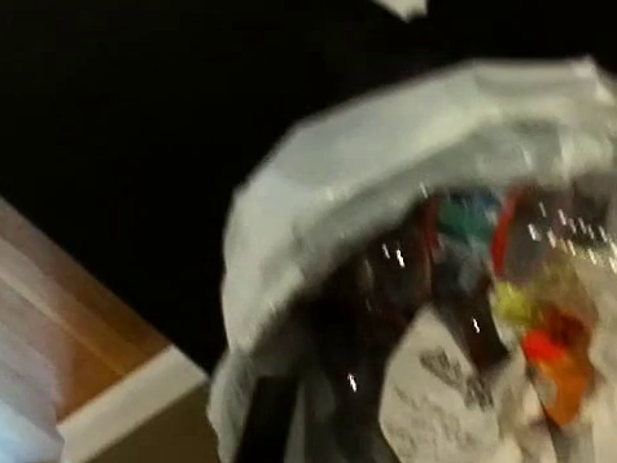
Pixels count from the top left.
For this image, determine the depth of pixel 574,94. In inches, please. The depth is 15.4 inches.
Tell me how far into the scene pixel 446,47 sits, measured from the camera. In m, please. Its depth is about 0.613 metres.
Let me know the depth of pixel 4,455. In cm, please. The depth is 176.1 centimetres.
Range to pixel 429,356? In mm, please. Estimated at 478 millimetres.
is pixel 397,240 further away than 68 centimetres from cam no
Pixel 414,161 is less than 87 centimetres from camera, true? yes
